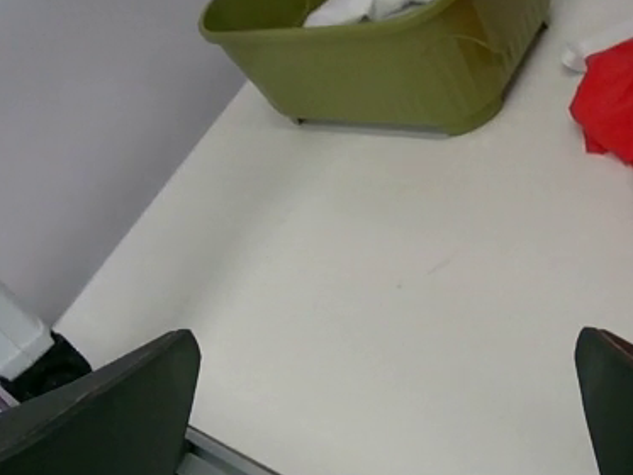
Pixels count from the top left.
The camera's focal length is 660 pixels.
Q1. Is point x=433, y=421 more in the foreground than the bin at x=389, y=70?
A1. Yep

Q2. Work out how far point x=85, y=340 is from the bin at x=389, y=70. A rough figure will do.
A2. Approximately 49 centimeters

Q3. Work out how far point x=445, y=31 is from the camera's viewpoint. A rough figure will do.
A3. Approximately 61 centimeters

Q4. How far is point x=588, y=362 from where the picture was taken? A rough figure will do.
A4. Approximately 14 centimeters

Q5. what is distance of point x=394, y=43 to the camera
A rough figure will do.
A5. Approximately 62 centimeters

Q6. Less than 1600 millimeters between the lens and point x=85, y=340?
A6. Yep

